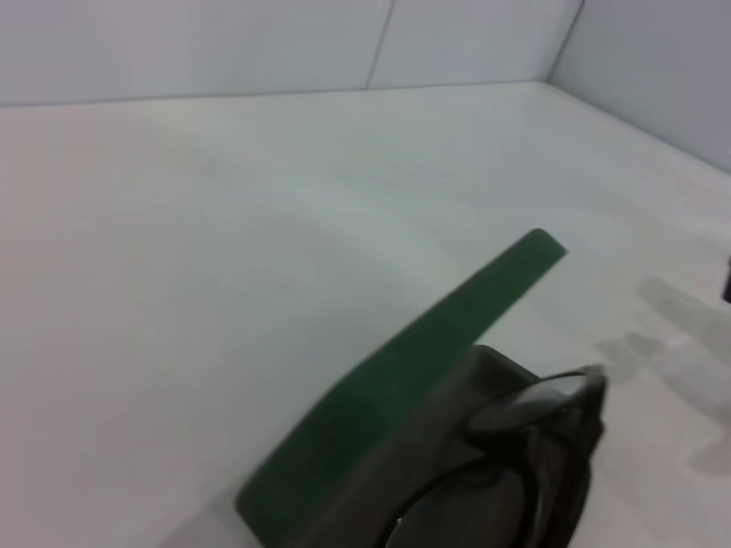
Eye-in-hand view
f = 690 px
I'm trying to figure out if the green lid located at (423, 378) or the surface at (515, 227) is closer to the camera. Which?
A. the surface at (515, 227)
B. the green lid located at (423, 378)
-> B
Quick one: depth of the surface at (585, 86)?
A. 53.2cm
B. 88.8cm
-> B
Judging by depth only, is the surface at (328, 45) nearer to the viewer than the surface at (418, 225)?
A. No
B. Yes
-> A
Tell me the distance between the camera and the surface at (133, 311).
A. 28.8cm
B. 16.4cm
-> A
